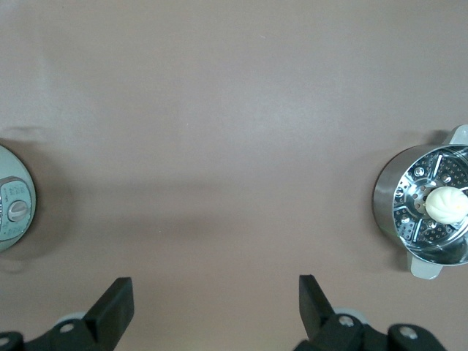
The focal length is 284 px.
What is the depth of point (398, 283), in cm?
63.2
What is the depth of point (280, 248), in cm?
62.2
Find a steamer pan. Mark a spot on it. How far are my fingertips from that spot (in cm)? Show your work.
Where the fingertips would meet: pixel (217, 279), depth ≈ 16.4 cm
Steamer pan: pixel (427, 211), depth ≈ 59.6 cm
Forward = object depth − fingertip depth = 59.6 − 16.4 = 43.2 cm
Right of the fingertips ≈ 41.8 cm
Down from the fingertips ≈ 1.5 cm
Total distance = √(forward² + right² + down²) = √(43.2² + 41.8² + 1.5²) = 60.1 cm
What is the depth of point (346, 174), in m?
0.602
